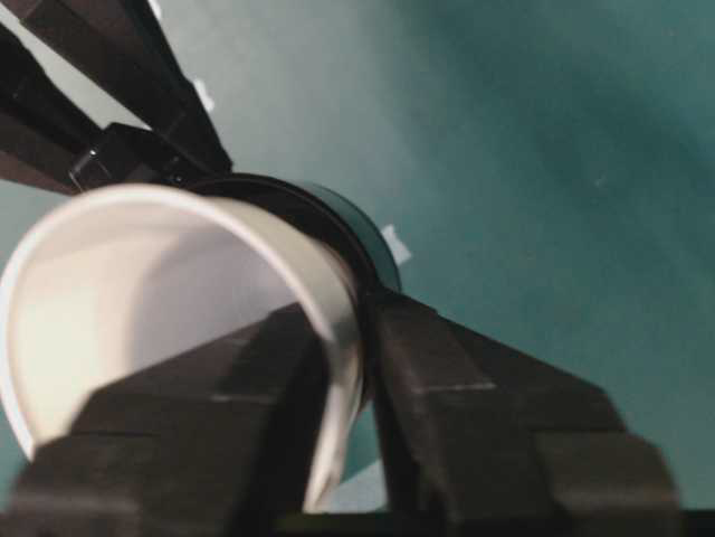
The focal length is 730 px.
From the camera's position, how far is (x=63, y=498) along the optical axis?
0.079 meters

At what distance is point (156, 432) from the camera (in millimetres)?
87

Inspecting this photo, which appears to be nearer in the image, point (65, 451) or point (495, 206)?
point (65, 451)

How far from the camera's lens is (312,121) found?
356 mm

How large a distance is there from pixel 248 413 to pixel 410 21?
0.949 feet

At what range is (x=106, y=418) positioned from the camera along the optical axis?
9.0 cm

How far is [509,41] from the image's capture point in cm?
33.0

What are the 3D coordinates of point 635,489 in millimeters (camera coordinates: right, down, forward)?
(30, 22, 78)

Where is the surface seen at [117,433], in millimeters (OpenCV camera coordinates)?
(-28, 18, 86)

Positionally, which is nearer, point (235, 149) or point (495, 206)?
point (495, 206)

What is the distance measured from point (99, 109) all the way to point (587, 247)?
26.2 cm

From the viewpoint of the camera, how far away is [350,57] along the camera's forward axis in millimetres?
352

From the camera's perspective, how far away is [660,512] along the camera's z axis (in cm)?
7.7

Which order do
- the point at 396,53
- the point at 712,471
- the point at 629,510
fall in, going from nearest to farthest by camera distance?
the point at 629,510
the point at 712,471
the point at 396,53

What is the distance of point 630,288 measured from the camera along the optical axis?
31.3 centimetres

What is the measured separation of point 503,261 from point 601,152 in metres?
0.063
